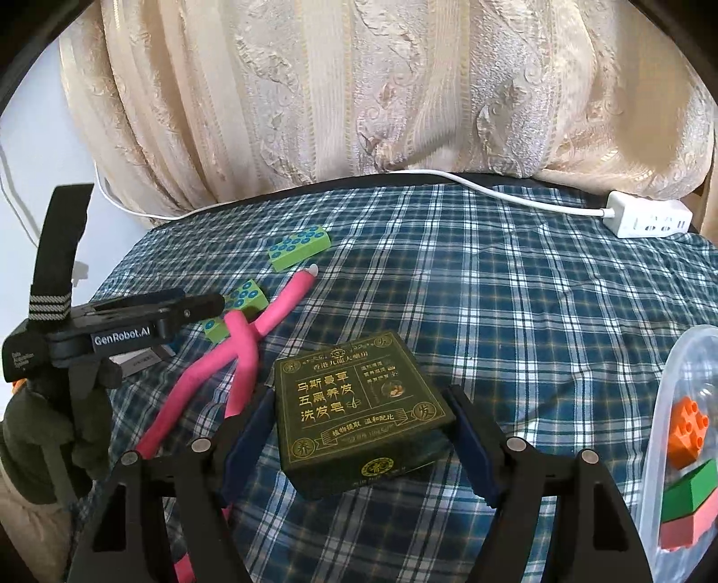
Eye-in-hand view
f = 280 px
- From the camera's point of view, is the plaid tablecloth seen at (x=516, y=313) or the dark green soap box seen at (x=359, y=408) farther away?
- It's the plaid tablecloth.
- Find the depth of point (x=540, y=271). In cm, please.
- Its depth is about 18.5 centimeters.
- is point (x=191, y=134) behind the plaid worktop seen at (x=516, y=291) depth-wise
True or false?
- True
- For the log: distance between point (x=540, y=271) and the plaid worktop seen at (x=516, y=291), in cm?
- It comes to 3.5 centimeters.
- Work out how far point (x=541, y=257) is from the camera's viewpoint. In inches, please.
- 7.7 inches.
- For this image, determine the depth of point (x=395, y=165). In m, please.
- 0.346 meters.
